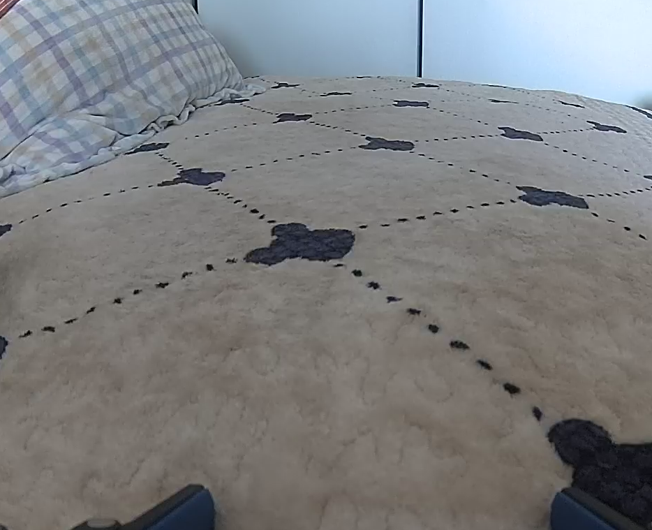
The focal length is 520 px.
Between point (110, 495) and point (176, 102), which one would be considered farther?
point (176, 102)

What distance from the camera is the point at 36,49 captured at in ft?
1.91

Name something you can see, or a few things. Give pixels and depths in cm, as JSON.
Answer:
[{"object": "plaid pillow", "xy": [58, 74], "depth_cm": 60.9}, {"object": "bed", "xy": [388, 332], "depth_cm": 20.7}]

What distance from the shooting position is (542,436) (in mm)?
151

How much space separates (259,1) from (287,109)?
42.68 inches

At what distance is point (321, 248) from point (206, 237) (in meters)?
0.08

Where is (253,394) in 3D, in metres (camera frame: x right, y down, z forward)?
(-0.026, 0.044, 0.178)

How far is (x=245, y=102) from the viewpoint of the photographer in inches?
34.76

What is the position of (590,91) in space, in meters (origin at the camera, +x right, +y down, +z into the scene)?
(0.814, -0.595, 1.465)

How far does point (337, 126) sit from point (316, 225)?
35.0cm

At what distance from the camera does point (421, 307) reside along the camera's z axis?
225 mm

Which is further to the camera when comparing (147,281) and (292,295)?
(147,281)

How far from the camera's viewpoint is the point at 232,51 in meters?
1.71

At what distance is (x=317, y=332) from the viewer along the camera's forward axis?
0.689 feet

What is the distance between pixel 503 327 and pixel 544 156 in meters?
0.37

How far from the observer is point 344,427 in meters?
0.16

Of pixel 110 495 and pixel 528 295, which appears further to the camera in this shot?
pixel 528 295

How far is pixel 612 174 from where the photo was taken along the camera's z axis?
0.47 m
